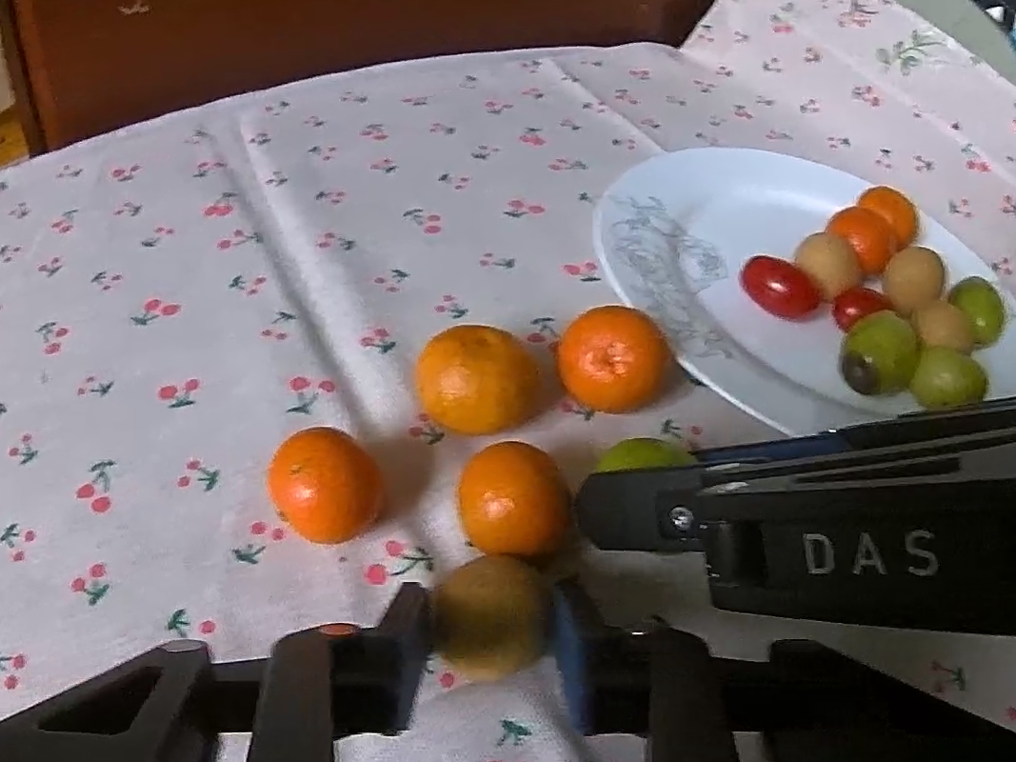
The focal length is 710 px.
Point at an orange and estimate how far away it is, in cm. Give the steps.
Pixel: (323, 481)
Edge pixels: (282, 443), (366, 527)
Apparent size = sqrt((366 - 282)**2 + (527 - 443)**2) = 119 px
Physical size ~ 3.0 cm
Distance = focal length * physical size / apparent size = 710 * 3.0 / 119 = 17.9 cm
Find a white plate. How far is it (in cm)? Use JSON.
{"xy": [677, 227], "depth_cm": 28.2}
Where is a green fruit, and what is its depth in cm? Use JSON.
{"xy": [878, 356], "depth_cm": 21.4}
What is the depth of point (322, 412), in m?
0.212
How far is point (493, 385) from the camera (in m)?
0.195
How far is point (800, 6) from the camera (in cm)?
36.9
